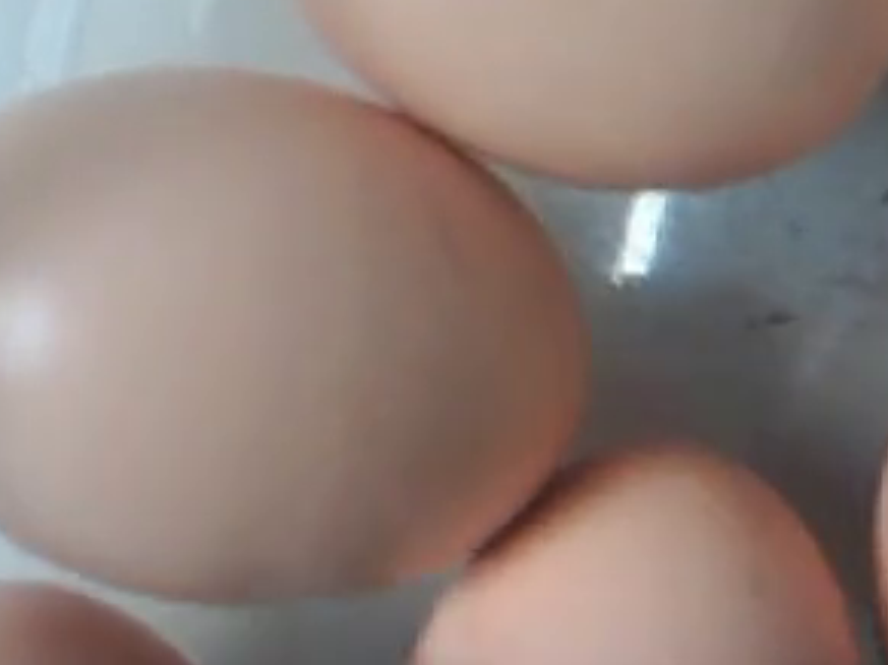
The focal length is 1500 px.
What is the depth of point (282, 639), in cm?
16.7
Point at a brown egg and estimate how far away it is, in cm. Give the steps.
Pixel: (215, 330)
Opposite edges: (225, 71), (225, 599)
Apparent size = 599 - 71 = 528 px
Actual size ≈ 4.0 cm
Distance = focal length · actual size / apparent size = 1500 · 4.0 / 528 = 11.4 cm
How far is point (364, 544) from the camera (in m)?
0.113
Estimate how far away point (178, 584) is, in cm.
11.2
